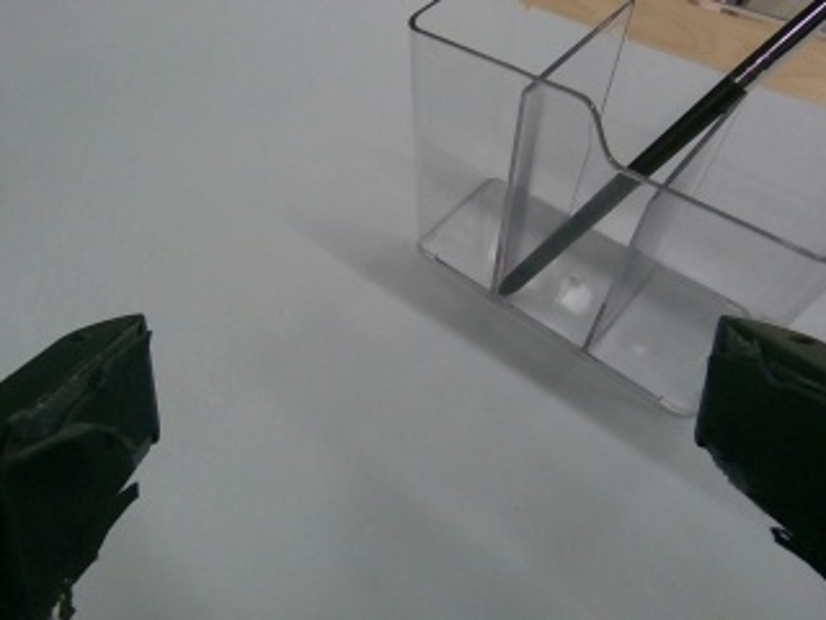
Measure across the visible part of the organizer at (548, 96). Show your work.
Real size ≈ 12.3 cm
Edge pixels: (413, 95), (824, 287)
Size in pixels = √((824 - 413)² + (287 - 95)²) = 454 px
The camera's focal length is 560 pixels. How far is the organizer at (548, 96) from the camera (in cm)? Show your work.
Distance from the camera = focal length · real size / size in pixels = 560 · 12.3 / 454 = 15.2 cm
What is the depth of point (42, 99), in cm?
33.8
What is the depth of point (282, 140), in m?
0.297
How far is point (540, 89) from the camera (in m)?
0.143
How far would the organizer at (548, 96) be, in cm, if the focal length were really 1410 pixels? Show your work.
Distance from the camera = focal length · real size / size in pixels = 1410 · 12.3 / 454 = 38.2 cm
